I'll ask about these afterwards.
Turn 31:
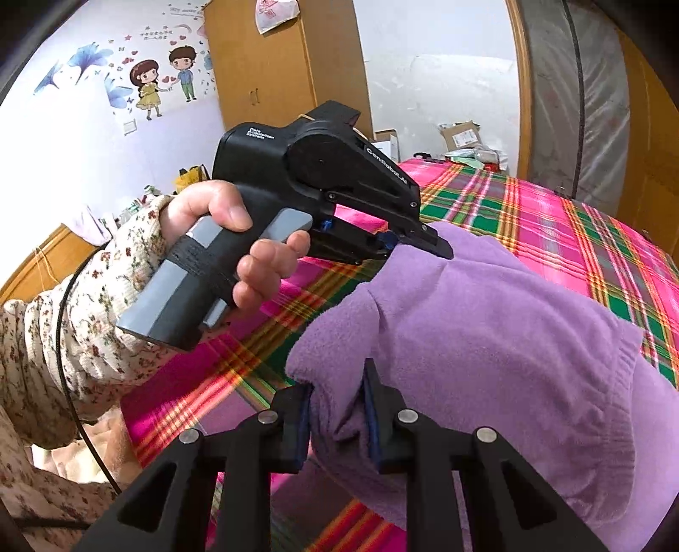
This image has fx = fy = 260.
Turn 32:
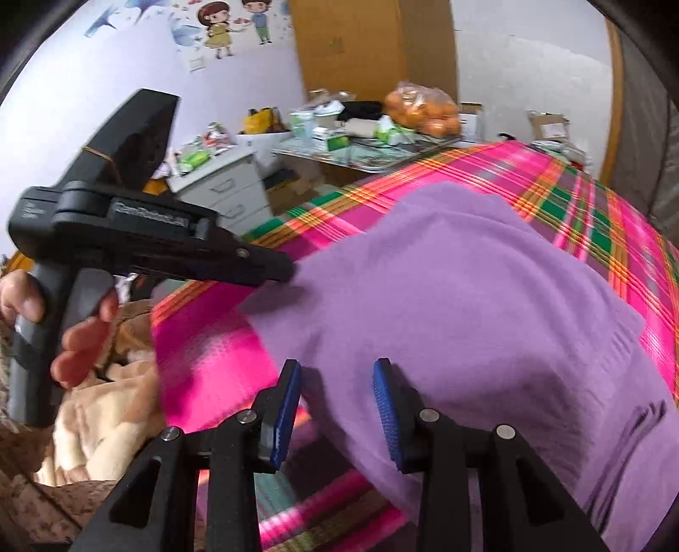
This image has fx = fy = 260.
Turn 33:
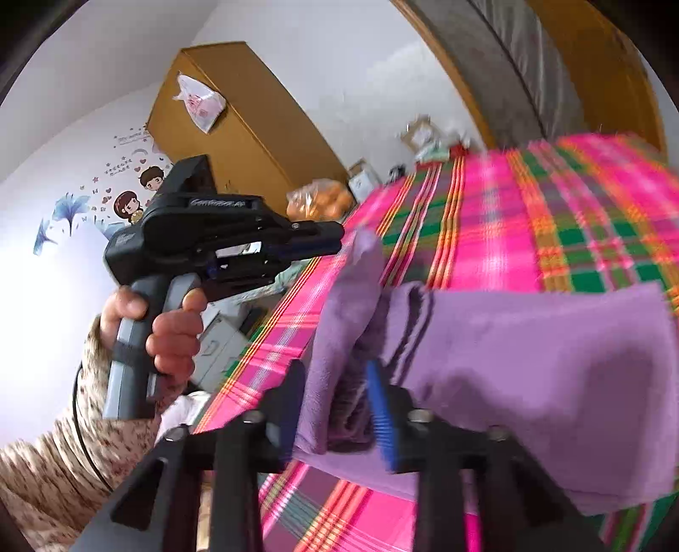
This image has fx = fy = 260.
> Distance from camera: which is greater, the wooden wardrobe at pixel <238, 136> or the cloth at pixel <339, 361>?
The wooden wardrobe
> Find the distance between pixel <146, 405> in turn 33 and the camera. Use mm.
About 128 mm
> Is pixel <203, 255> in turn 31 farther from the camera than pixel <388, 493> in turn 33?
Nope
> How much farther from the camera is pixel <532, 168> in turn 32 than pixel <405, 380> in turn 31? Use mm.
192 mm
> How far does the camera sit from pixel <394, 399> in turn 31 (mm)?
About 83 mm
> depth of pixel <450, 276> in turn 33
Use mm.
About 266 mm
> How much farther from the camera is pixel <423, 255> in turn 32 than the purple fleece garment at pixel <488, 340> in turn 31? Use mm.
58 mm
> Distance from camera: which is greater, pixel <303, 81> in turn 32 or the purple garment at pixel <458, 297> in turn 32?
Pixel <303, 81> in turn 32
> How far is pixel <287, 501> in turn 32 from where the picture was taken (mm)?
About 99 mm
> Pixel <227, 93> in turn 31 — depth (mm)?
About 1180 mm
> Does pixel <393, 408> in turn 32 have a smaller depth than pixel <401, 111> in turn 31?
Yep
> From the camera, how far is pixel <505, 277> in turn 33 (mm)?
About 214 mm
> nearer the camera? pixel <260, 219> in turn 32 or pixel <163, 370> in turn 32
Pixel <163, 370> in turn 32
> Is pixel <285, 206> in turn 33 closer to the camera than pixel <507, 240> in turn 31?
Nope
